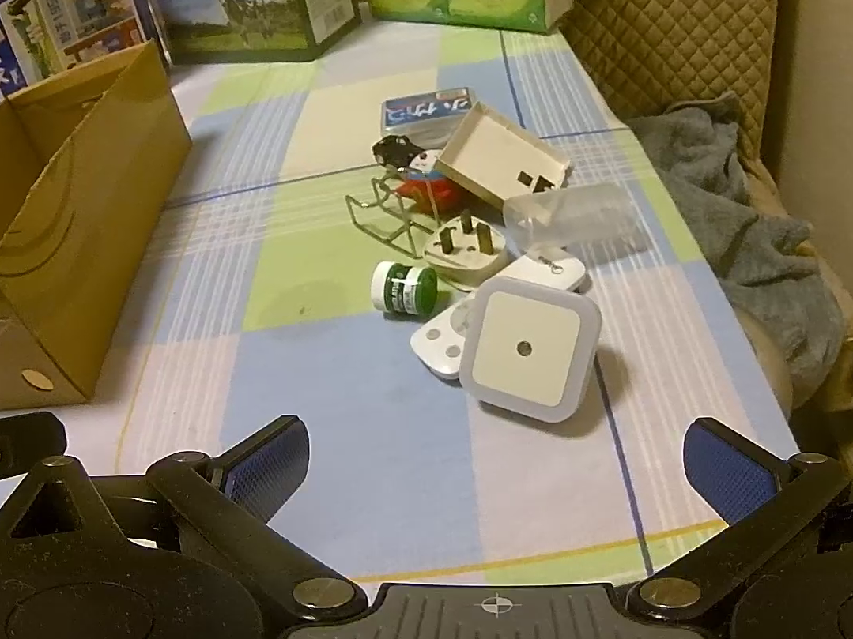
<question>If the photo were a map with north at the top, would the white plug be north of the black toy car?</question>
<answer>No.</answer>
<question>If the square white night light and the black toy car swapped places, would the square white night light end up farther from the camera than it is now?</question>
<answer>Yes.</answer>
